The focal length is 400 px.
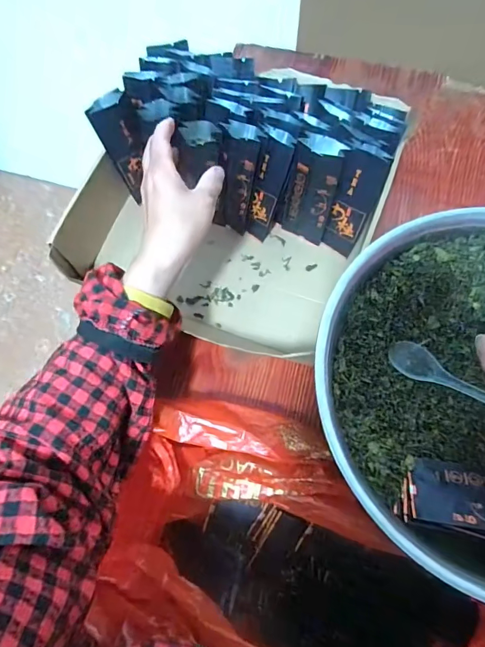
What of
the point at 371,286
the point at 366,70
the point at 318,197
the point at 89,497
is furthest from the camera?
the point at 366,70

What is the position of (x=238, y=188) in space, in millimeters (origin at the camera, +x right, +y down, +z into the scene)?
(-5, -155, 460)

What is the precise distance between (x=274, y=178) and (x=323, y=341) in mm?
203

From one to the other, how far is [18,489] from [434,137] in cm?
61.7

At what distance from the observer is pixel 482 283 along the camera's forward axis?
0.39 meters

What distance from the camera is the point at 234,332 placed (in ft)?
1.53

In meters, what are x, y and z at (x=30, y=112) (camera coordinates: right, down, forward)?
(-0.784, -0.781, 1.478)

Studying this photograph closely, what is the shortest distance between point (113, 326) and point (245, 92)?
310mm

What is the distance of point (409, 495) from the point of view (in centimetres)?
34.2

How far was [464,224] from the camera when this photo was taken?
392mm

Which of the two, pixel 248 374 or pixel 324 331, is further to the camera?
pixel 248 374

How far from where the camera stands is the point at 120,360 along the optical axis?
0.34 m

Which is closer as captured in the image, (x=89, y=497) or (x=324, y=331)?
(x=89, y=497)

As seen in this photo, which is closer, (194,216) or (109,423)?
(109,423)

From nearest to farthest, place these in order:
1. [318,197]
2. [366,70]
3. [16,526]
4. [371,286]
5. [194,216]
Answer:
[16,526] < [194,216] < [371,286] < [318,197] < [366,70]

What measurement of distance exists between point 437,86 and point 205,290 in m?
0.46

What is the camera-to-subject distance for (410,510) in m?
0.33

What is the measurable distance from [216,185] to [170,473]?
10.85 inches

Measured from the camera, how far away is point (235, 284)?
1.608 feet

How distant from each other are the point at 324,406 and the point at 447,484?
132mm

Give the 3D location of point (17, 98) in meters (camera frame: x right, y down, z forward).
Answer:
(-0.808, -0.808, 1.437)

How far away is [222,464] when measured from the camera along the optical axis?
0.38 metres

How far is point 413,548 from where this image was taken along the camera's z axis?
29.7cm
